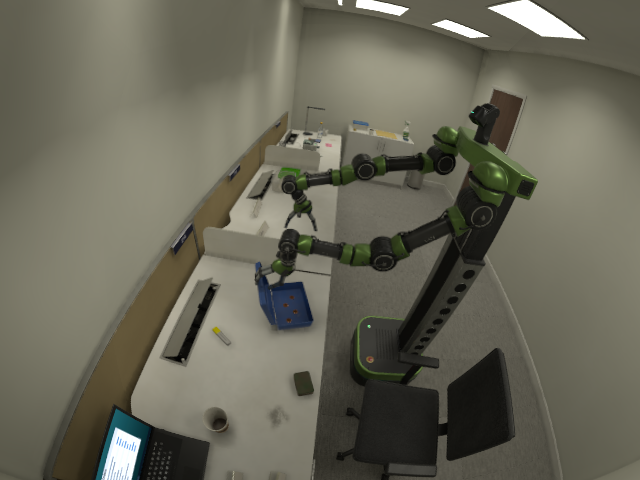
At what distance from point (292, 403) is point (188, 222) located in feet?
3.291

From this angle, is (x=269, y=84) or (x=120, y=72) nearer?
(x=120, y=72)

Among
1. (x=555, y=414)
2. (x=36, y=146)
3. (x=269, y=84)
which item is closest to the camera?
(x=36, y=146)

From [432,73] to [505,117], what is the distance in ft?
4.531

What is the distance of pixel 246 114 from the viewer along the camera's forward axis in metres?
2.004

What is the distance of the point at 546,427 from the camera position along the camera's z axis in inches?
52.15

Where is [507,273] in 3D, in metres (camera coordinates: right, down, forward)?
(2.052, 0.367, 2.510)

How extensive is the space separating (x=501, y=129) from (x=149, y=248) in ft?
12.536

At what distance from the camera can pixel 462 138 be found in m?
0.964

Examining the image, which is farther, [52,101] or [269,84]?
[269,84]

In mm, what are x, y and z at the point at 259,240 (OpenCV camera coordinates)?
(-314, 3, 1403)

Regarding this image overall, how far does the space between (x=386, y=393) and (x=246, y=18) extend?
8.202 feet

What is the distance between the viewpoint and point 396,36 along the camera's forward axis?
314.3 cm

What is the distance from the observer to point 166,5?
67.3 cm

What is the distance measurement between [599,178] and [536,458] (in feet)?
7.352

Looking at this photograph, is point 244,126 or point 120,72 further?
point 244,126

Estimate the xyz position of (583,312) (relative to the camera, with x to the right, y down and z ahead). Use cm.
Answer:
(202.9, 55.8, 136.8)

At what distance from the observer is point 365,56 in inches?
133.76

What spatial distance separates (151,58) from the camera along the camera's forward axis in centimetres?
74.0

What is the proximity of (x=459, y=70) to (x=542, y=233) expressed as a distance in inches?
112.58

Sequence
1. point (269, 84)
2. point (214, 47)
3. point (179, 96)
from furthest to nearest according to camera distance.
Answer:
1. point (269, 84)
2. point (214, 47)
3. point (179, 96)

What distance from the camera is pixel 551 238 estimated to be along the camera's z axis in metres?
1.885

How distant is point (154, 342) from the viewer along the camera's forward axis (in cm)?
105.9
